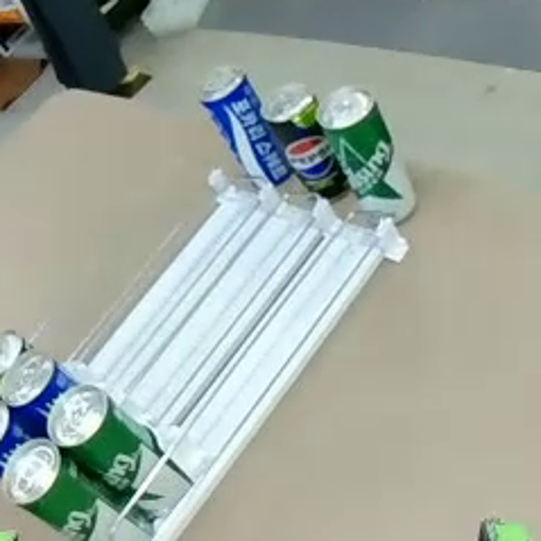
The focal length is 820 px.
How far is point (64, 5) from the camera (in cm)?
254.2
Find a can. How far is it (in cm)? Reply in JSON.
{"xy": [232, 100], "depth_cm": 78.3}
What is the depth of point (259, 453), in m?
0.668
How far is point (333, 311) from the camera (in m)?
0.716
